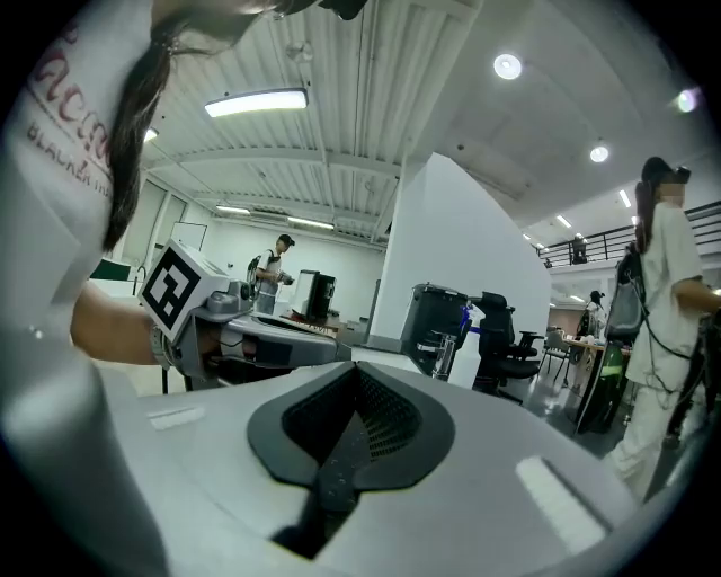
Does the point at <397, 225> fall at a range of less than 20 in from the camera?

no

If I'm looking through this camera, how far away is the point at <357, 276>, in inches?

approximately 172.1 in

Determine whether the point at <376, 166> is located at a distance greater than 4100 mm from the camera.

no

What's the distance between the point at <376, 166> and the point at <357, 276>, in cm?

approximately 282.2 cm

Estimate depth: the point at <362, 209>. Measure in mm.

approximately 3258 mm

